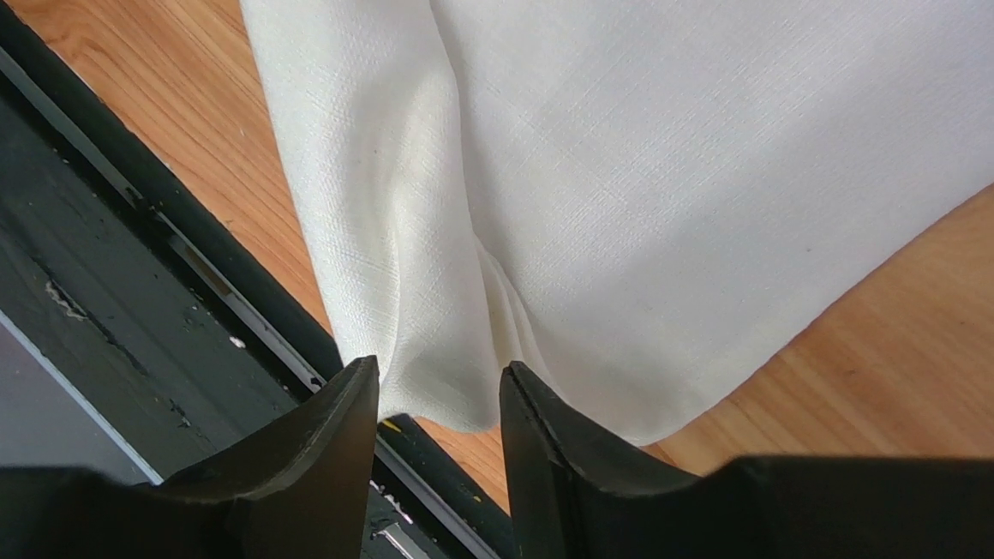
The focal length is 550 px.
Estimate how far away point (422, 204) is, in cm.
15.7
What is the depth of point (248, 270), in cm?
24.9
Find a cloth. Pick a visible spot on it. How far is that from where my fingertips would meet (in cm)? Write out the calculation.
Where the fingertips would meet: at (436, 370), depth ≈ 14.9 cm
Cloth: at (607, 178), depth ≈ 15.6 cm
Forward = object depth - fingertip depth = 15.6 - 14.9 = 0.7 cm
Right of the fingertips ≈ 4.8 cm
Down from the fingertips ≈ -5.3 cm
Distance = √(forward² + right² + down²) = √(0.7² + 4.8² + (-5.3)²) = 7.2 cm
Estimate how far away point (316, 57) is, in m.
0.146
